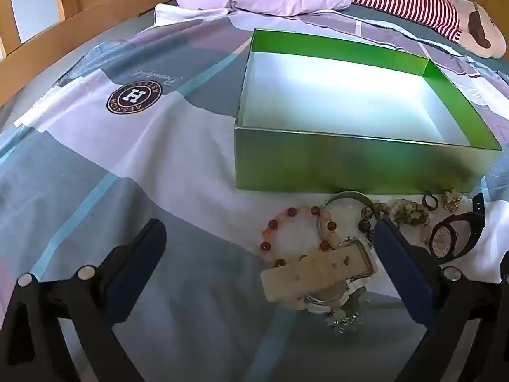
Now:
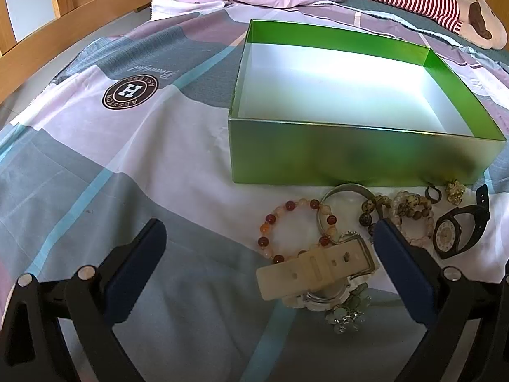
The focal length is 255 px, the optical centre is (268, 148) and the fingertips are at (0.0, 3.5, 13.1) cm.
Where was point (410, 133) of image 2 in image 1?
[409, 144]
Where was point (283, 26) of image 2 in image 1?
[286, 35]
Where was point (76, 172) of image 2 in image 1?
[80, 175]
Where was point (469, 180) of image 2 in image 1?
[465, 188]
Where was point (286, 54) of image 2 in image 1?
[288, 63]
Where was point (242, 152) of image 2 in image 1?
[247, 159]
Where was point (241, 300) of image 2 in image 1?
[243, 303]
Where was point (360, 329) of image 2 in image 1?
[359, 331]
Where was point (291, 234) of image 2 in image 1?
[293, 239]
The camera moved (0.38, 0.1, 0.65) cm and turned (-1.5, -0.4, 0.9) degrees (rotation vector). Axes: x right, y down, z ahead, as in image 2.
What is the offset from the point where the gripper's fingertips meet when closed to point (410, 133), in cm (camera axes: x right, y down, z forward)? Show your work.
Match in image 1: (409, 144)
Lens distortion: too large to triangulate
Estimated depth: about 17.0 cm
Right of the camera: about 10.7 cm
Down from the camera: about -1.1 cm
From the fingertips = (right, down, depth) - fingertips = (10.7, -1.1, 17.0) - (0.0, 3.5, 13.1) = (10.7, -4.6, 3.9) cm
Would the fingertips close on that exact spot? no
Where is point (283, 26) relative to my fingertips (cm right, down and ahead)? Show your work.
Match in image 1: (286, 35)
Lens distortion: too large to triangulate
Estimated depth: about 30.5 cm
Right of the camera: about 2.0 cm
Down from the camera: about -16.0 cm
From the fingertips = (right, down, depth) - fingertips = (2.0, -16.0, 30.5) - (0.0, 3.5, 13.1) = (2.0, -19.5, 17.4) cm
Would the fingertips close on that exact spot? no
